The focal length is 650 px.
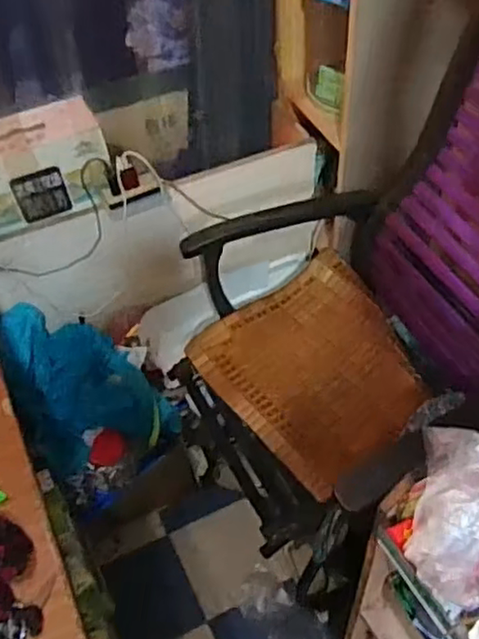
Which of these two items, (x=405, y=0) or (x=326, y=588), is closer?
(x=405, y=0)

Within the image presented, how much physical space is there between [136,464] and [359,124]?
2.786ft

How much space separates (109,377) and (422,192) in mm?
757

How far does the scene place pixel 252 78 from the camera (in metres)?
1.44

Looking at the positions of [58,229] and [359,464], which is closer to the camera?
[359,464]

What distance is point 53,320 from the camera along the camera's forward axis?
4.634 ft

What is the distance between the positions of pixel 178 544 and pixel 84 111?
0.98 metres

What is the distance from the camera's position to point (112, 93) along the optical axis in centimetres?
152.8

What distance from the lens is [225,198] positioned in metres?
1.43

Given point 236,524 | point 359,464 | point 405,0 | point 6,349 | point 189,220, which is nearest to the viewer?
point 359,464

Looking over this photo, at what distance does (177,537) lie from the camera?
1.57 m

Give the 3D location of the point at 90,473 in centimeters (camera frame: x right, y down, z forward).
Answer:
(-31.4, 33.1, 136.3)

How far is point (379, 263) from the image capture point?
1388 mm

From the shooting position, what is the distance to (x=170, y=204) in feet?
4.51

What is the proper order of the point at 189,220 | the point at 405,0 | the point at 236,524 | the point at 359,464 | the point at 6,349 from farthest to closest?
1. the point at 236,524
2. the point at 189,220
3. the point at 6,349
4. the point at 405,0
5. the point at 359,464

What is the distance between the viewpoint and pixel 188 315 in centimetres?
154.4

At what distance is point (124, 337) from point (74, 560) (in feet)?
1.73

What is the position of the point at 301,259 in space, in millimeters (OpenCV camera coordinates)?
(157, -143, 1616)

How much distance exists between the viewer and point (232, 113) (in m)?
1.43

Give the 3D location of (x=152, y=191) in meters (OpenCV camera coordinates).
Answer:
(-0.165, -0.243, 1.307)

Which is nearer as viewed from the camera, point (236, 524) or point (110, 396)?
point (110, 396)

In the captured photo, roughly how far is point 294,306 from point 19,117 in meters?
0.64

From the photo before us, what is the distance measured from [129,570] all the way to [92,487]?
0.25m
